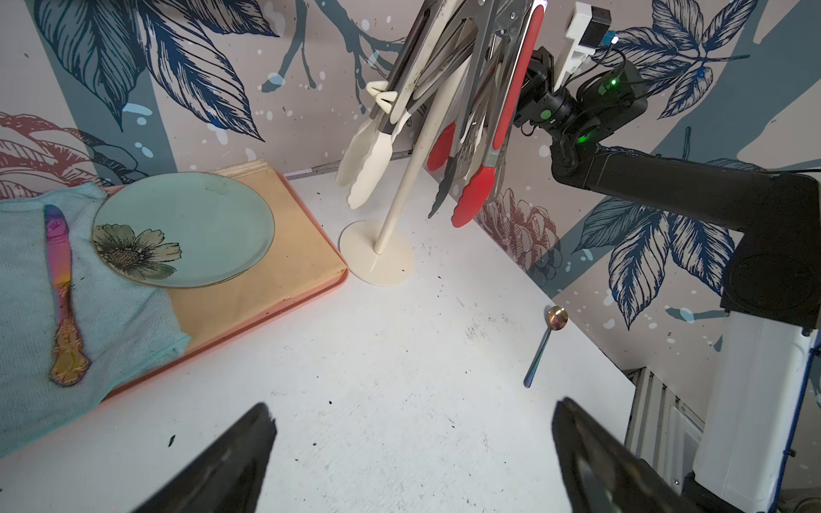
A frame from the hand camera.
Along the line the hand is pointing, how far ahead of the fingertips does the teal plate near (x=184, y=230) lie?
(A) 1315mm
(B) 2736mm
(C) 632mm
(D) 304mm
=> (D)
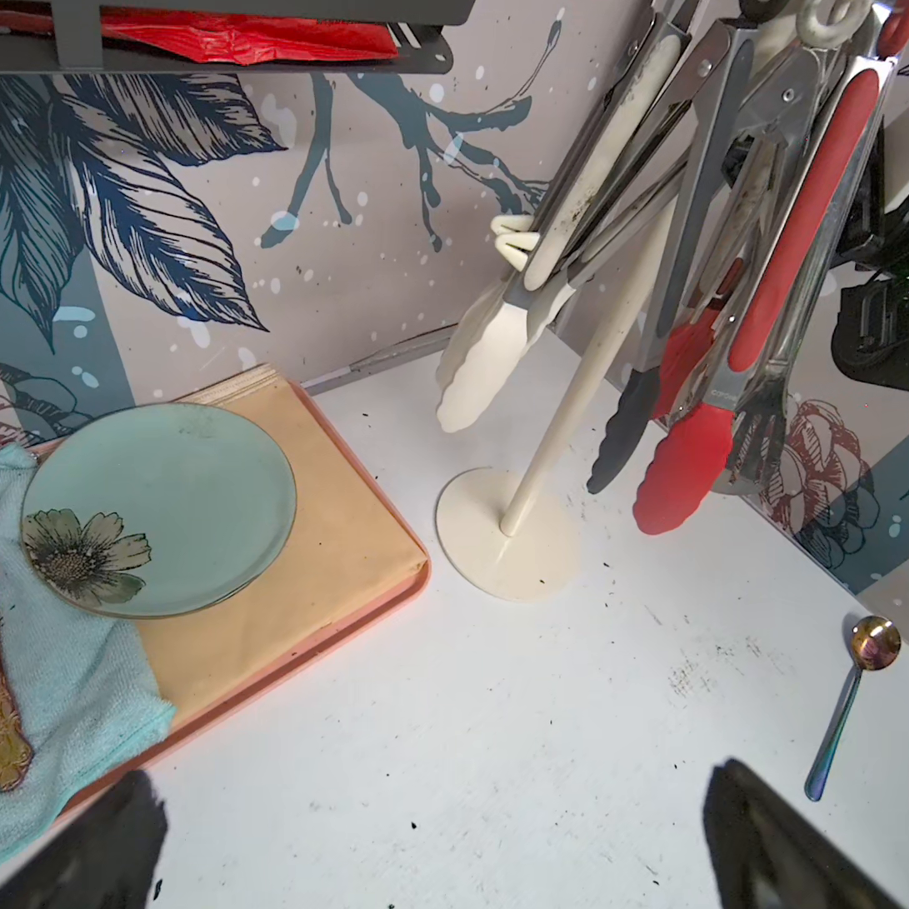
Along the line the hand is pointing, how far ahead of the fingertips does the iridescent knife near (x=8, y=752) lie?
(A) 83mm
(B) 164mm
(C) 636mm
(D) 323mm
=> (B)
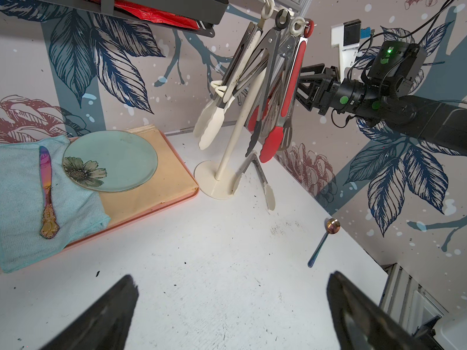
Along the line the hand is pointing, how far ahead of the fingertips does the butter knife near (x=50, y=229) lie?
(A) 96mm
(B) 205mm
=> (B)
